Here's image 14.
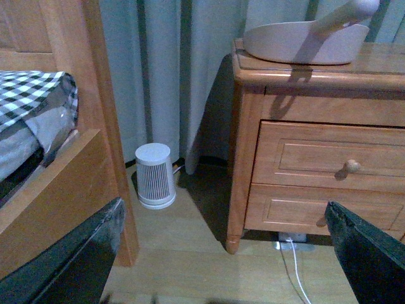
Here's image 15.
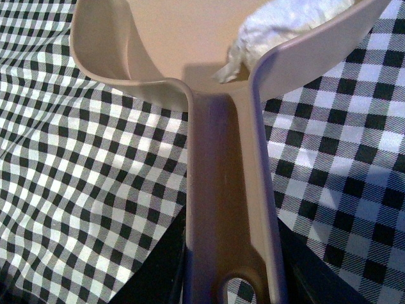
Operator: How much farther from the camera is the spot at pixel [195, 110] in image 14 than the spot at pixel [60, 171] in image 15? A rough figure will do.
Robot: 23 inches
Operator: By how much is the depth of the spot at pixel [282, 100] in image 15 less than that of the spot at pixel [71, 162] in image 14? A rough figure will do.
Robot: 6 inches
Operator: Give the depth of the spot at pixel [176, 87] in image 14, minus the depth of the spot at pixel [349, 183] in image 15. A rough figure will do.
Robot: 26 inches
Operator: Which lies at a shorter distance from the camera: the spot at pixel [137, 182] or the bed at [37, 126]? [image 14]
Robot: the bed at [37, 126]
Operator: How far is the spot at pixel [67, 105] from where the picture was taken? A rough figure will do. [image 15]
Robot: 10 inches
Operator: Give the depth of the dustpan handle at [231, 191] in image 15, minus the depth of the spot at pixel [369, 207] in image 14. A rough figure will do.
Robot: -17 inches
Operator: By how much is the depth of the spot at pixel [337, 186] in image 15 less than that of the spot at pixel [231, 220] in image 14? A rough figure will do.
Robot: 18 inches
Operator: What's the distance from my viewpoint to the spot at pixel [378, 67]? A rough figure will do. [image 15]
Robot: 6 inches
